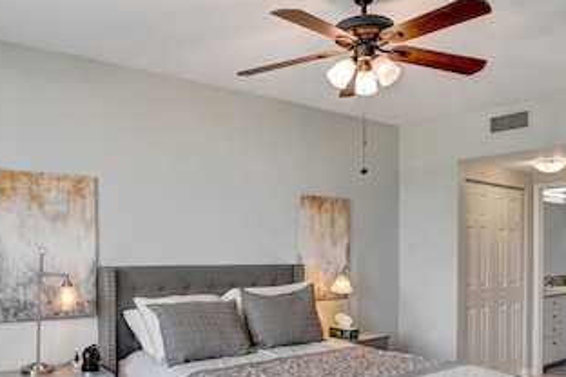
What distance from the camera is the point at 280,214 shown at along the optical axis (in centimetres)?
467

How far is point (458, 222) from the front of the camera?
17.2 feet

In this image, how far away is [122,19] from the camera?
3.16 metres

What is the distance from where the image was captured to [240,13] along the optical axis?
10.1 ft

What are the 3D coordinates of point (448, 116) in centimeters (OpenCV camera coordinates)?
(155, -65, 537)

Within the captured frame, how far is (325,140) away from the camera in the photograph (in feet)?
16.7

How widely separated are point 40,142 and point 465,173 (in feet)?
12.4

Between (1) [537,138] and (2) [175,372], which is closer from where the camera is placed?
(2) [175,372]

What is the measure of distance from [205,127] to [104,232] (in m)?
1.14

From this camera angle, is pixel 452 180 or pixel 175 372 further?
pixel 452 180

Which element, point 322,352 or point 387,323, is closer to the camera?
point 322,352

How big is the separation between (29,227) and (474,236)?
4.06 m

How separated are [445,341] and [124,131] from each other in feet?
11.5

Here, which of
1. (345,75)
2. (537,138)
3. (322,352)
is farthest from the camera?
(537,138)

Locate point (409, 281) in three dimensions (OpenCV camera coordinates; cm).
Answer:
(126, 95, 554)

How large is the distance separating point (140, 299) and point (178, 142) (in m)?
1.23

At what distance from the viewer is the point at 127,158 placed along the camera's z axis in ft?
12.8

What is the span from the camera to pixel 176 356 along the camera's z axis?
3.20 meters

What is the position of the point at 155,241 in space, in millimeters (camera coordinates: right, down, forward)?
(-926, 394, 3944)

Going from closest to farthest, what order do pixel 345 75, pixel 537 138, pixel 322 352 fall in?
pixel 345 75 < pixel 322 352 < pixel 537 138

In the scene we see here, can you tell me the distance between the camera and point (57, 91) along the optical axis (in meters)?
3.64

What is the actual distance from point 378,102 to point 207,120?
1.53 metres

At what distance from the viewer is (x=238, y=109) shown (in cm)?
451
